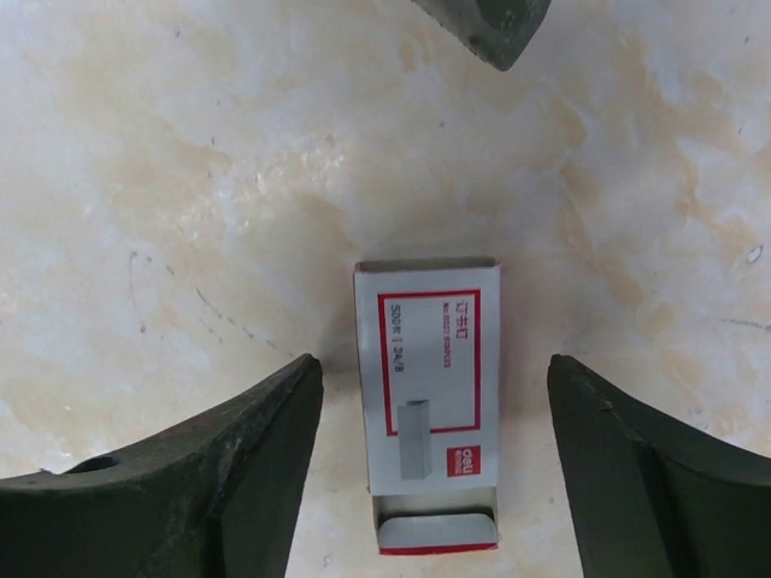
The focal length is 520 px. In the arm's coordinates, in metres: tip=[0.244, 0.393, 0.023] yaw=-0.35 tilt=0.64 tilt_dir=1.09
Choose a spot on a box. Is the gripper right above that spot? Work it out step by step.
Box: pixel (428, 301)
Going straight down, the gripper lands at: (438, 364)
Gap right in the image ≈ -0.003 m
Gap up in the image ≈ 0.020 m
Image right, in the arm's axes = (cos(yaw), sin(yaw)) = (cos(-0.35), sin(-0.35)) = (0.939, -0.343)
Image up, in the arm's axes = (-sin(yaw), cos(yaw)) = (0.343, 0.939)
Move = gap right · image right + gap up · image up = -0.003 · (0.939, -0.343) + 0.020 · (0.343, 0.939) = (0.004, 0.020) m
New position = tip + move = (0.244, 0.393) + (0.004, 0.020) = (0.248, 0.413) m
Length of the move = √(0.004² + 0.020²) = 0.02040 m
Lined up (within 0.02 m)? 0.02040 ≥ 0.02, so no
